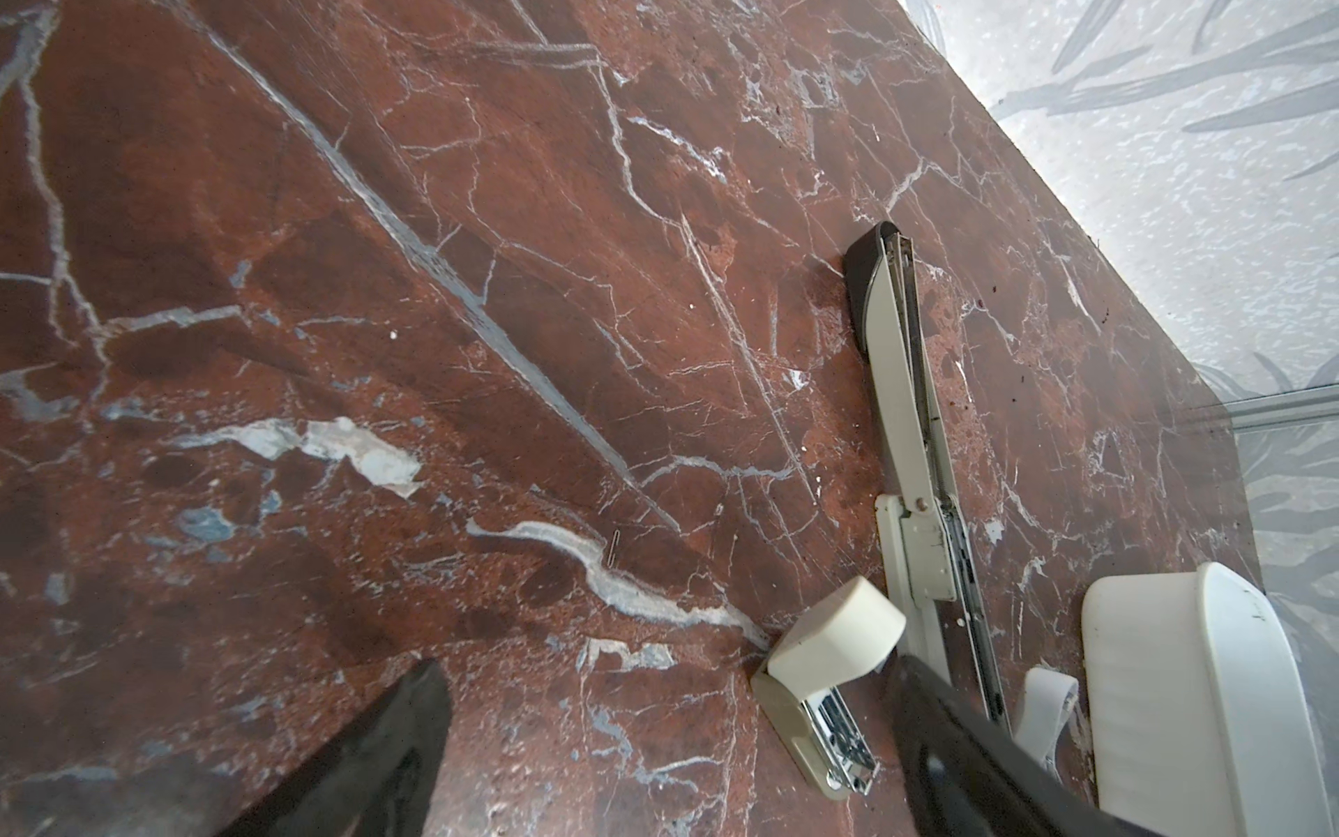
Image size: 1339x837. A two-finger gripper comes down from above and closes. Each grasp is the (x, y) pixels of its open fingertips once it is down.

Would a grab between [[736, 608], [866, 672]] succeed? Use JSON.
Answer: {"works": true}

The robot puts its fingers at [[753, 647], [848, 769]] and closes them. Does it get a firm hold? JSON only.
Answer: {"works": false, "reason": "too_narrow"}

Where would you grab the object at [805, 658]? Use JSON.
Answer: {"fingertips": [[766, 644], [836, 570]]}

